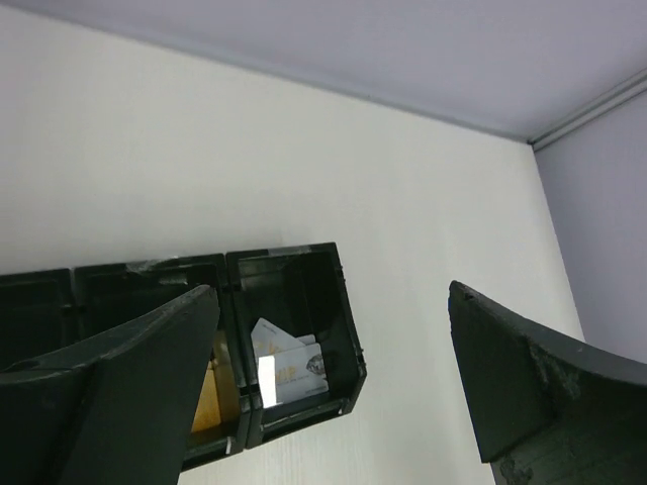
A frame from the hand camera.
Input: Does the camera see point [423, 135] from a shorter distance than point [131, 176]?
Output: Nope.
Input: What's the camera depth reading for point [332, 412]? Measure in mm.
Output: 407
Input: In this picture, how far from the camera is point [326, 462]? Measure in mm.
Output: 423
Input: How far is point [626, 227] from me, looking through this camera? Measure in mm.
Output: 719
